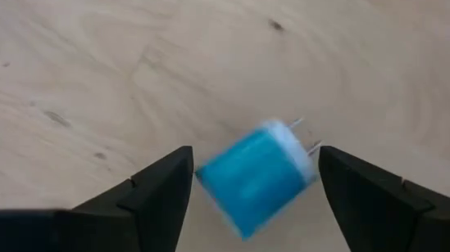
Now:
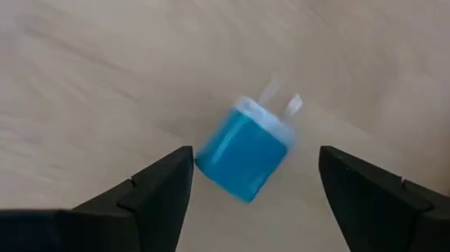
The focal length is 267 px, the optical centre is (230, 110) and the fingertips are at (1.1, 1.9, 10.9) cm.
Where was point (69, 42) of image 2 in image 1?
[178, 72]
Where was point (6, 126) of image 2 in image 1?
[115, 148]
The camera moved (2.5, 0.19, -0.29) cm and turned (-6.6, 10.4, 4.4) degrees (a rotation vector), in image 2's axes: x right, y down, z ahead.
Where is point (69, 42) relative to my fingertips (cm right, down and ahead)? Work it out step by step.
Match in image 1: (178, 72)
Lens distortion: small
Without the rotation = (178, 72) rotated by (6.6, -10.4, -4.4) degrees = (119, 43)
Parallax in x = 119 - 69 = 50 px
Pixels from centre = 119 - 230 = -111 px
Depth = (focal length * move right - pixels from centre * move ahead) / parallax = (267 * 2.5 - (-111) * (-0.29)) / 50 = (667.5 - 32.19) / 50 = 635.31 / 50 = 12.7 cm
Right of the camera = (x - centre x) * depth / focal length = (69 - 230) * 12.7 / 267 = -7.7 cm
Down from the camera = (y - centre y) * depth / focal length = (42 - 110) * 12.7 / 267 = -3.2 cm
Offset = (right, down, depth) - fingertips = (-7.7, -3.2, 12.7) - (1.1, 1.9, 10.9) = (-8.8, -5.1, 1.8) cm
Between the fingers? no
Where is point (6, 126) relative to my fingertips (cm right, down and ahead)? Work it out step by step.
Match in image 1: (115, 148)
Lens distortion: small
Without the rotation = (115, 148) rotated by (6.6, -10.4, -4.4) degrees = (56, 131)
Parallax in x = 56 - 6 = 50 px
Pixels from centre = 56 - 230 = -174 px
Depth = (focal length * move right - pixels from centre * move ahead) / parallax = (267 * 2.5 - (-174) * (-0.29)) / 50 = (667.5 - 50.46) / 50 = 617.04 / 50 = 12.3 cm
Right of the camera = (x - centre x) * depth / focal length = (6 - 230) * 12.3 / 267 = -10.3 cm
Down from the camera = (y - centre y) * depth / focal length = (126 - 110) * 12.3 / 267 = 0.7 cm
Offset = (right, down, depth) - fingertips = (-10.3, 0.7, 12.3) - (1.1, 1.9, 10.9) = (-11.4, -1.2, 1.4) cm
Between the fingers? no
